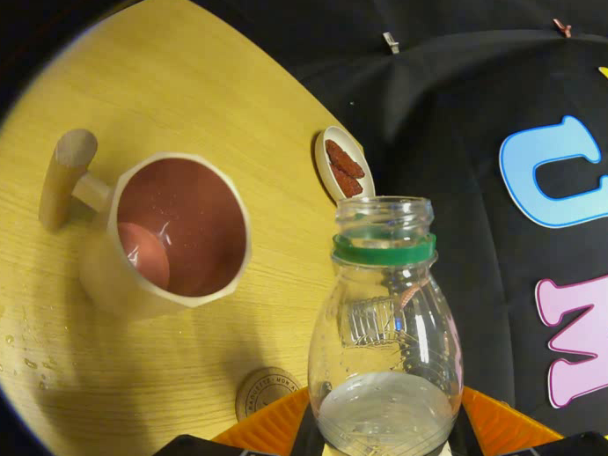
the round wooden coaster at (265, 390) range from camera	9.1 inches.
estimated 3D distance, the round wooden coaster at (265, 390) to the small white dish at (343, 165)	19.0 inches.
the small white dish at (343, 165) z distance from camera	22.7 inches.
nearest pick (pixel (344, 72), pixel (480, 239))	Pixel (480, 239).
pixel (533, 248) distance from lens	17.6 inches.
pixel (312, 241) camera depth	17.7 inches.
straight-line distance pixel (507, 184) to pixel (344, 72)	25.2 inches.
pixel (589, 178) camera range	15.5 inches.
